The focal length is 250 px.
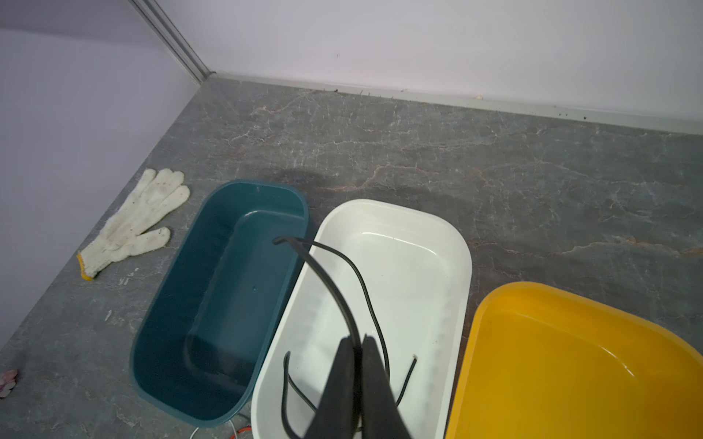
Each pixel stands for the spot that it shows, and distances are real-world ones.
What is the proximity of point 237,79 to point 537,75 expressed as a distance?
0.580 metres

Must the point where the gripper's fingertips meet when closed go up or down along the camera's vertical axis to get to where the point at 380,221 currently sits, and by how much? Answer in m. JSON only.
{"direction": "up", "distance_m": 0.038}

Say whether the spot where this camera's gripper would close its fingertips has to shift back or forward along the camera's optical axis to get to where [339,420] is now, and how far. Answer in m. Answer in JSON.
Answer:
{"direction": "back", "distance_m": 0.036}

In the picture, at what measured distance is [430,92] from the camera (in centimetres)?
42.3

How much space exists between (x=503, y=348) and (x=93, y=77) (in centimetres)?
78.1

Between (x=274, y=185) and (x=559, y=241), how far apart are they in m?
0.349

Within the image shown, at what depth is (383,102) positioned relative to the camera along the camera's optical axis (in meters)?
0.434

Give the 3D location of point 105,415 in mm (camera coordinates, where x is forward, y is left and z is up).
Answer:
(318, 323, -247)

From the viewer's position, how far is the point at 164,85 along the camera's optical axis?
576 millimetres

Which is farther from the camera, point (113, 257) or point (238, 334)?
point (113, 257)

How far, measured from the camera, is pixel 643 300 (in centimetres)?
24.5

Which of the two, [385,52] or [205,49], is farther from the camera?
[205,49]

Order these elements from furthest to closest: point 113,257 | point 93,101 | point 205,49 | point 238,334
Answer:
point 205,49 → point 93,101 → point 113,257 → point 238,334

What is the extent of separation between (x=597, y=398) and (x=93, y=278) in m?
0.691

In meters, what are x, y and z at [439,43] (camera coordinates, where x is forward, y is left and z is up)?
(0.364, -0.124, 0.231)

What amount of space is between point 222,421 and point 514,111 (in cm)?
50.4

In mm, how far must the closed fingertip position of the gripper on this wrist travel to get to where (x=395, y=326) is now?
206

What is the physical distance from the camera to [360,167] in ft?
1.265

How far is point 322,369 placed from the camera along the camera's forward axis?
0.279 metres

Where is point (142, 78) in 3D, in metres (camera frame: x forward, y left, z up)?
(0.537, 0.466, 0.272)

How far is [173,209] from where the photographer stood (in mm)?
435

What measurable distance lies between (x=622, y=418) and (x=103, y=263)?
2.270ft

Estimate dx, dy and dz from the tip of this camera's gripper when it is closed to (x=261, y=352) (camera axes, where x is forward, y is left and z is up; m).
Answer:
(0.146, 0.090, -0.079)

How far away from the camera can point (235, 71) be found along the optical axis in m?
0.582

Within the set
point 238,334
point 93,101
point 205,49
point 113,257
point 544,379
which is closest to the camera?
point 544,379

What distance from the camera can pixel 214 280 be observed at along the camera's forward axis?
1.159ft

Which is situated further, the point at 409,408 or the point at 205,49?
the point at 205,49
